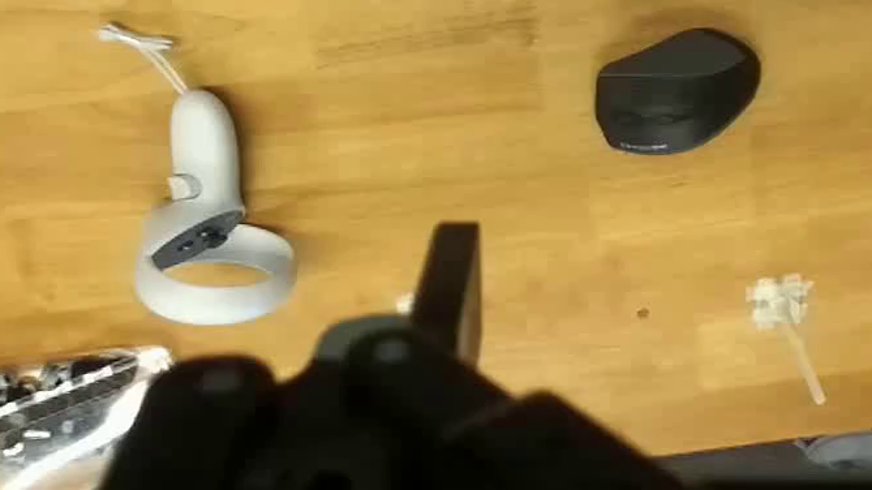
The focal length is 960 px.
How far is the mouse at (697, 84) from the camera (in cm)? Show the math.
Physical size ≈ 10.4 cm
Opposite edges: (599, 128), (757, 59)
Size in pixels = √((757 - 599)² + (128 - 59)²) = 172 px
Depth = focal length · physical size / size in pixels = 960 · 10.4 / 172 = 58.0 cm
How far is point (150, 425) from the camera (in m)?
0.10
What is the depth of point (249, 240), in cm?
61.5
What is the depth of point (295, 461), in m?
0.11
